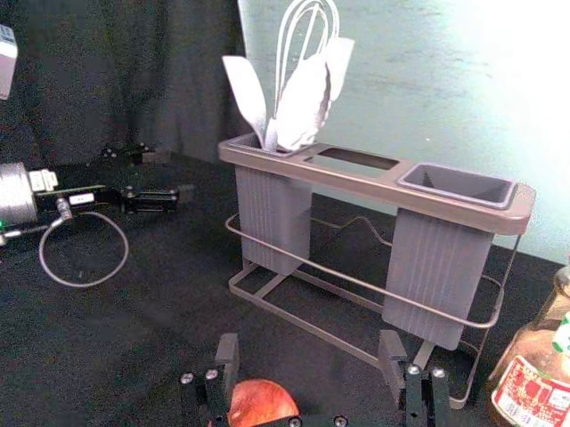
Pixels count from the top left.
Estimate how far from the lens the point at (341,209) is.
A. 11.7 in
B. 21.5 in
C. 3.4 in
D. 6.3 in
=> B
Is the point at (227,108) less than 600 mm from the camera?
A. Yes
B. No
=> B
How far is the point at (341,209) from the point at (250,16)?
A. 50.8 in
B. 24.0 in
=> B
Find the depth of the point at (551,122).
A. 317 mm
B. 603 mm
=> B
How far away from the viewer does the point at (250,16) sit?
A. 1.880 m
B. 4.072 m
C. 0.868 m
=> C
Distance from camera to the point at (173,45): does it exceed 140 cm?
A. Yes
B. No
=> B
